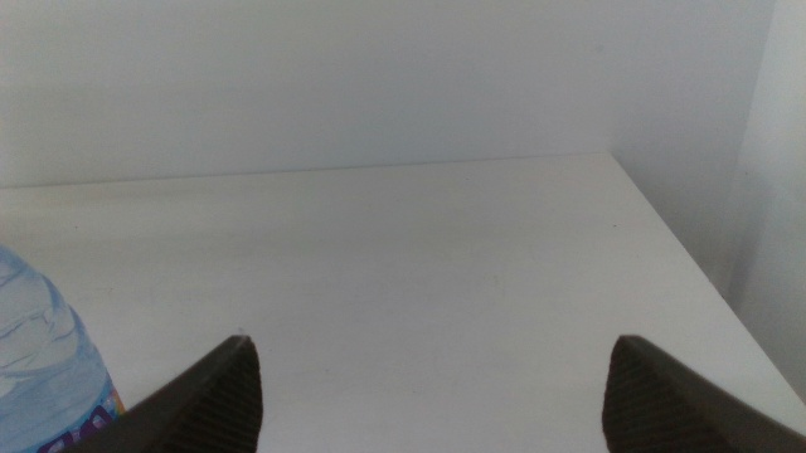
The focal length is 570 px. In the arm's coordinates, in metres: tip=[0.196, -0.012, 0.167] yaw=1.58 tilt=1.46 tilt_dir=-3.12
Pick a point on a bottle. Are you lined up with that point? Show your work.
Bottle: pixel (59, 400)
Going straight down, the gripper lands: below the picture
Error right in the picture: about -0.154 m
Error up in the picture: about 0.087 m
Picture right, in the arm's axes = (cos(yaw), sin(yaw)) = (cos(1.58), sin(1.58)) = (-0.009, 1.000)
Picture up, in the arm's axes = (-sin(yaw), cos(yaw)) = (-1.000, -0.009)
Move = error right * picture right + error up * picture up = -0.154 * (-0.009, 1.000) + 0.087 * (-1.000, -0.009) = (-0.086, -0.155) m
New position = tip + move = (0.196, -0.012) + (-0.086, -0.155) = (0.110, -0.167) m
Distance to move = sqrt((-0.086)^2 + (-0.155)^2) = 0.177 m
Lined up (within 0.02 m)? 0.177 >= 0.02, so no
